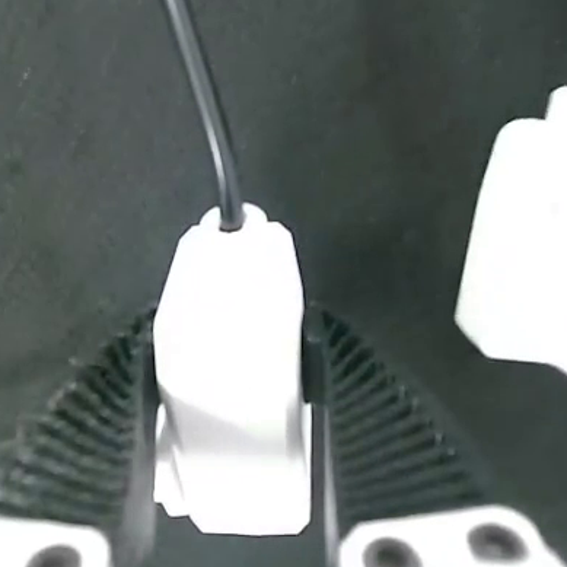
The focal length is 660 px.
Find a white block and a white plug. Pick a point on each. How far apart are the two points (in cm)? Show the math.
White block: at (561, 252), depth ≈ 12.2 cm
White plug: at (232, 400), depth ≈ 11.0 cm
Difference in the image plane ≈ 6.5 cm
Depth difference = 12.2 − 11.0 = 1.2 cm
Total distance = √(difference in the image plane² + depth difference²) = √(6.5² + 1.2²) = 6.6 cm
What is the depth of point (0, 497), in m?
0.082
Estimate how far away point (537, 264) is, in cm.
12.3
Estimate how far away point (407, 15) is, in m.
0.136
